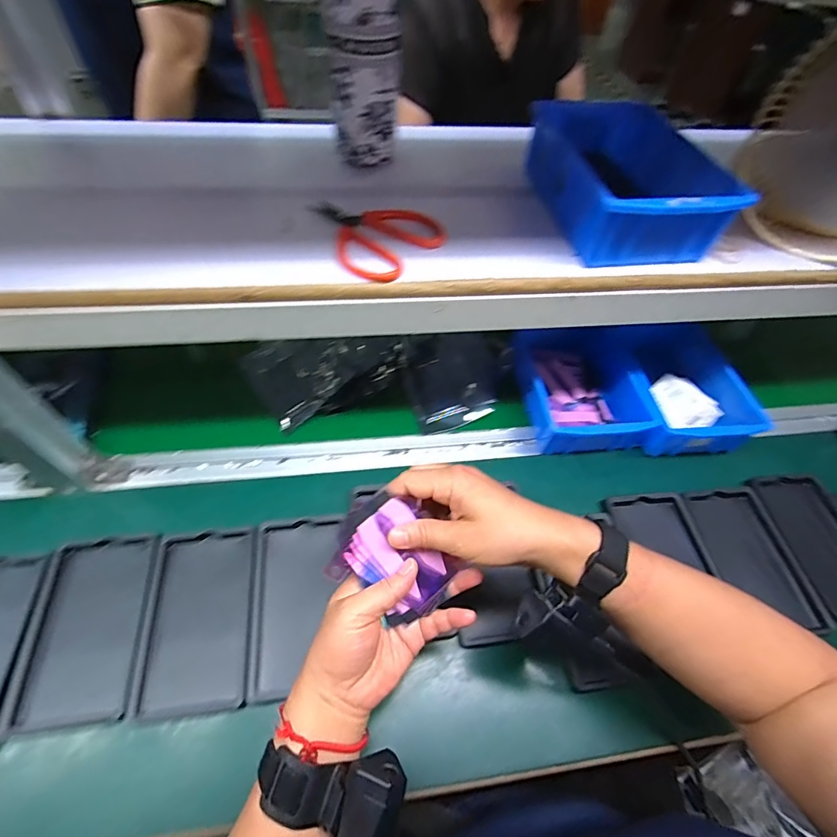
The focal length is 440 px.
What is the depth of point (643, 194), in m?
0.390
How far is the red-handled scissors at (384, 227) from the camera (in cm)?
40.0
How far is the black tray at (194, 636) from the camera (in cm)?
41.0
